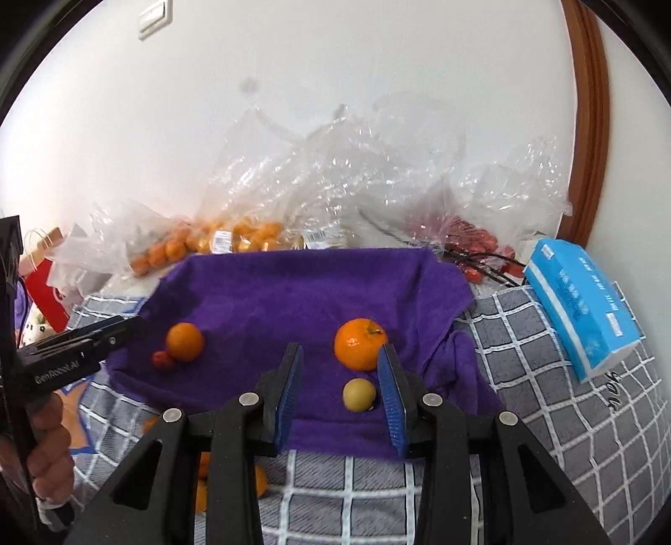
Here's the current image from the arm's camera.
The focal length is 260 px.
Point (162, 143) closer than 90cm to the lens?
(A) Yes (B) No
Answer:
A
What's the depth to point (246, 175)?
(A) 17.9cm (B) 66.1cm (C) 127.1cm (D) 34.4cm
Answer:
D
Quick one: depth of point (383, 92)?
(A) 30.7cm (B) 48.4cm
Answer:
A
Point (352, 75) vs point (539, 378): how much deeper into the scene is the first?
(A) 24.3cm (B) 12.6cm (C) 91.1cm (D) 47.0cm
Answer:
B
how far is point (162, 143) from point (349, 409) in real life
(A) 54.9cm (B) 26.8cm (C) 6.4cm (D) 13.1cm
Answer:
A
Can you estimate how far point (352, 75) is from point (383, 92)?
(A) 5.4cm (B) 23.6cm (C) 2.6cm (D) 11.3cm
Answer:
A
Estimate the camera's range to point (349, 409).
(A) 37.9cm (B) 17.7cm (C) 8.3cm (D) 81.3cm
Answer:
B
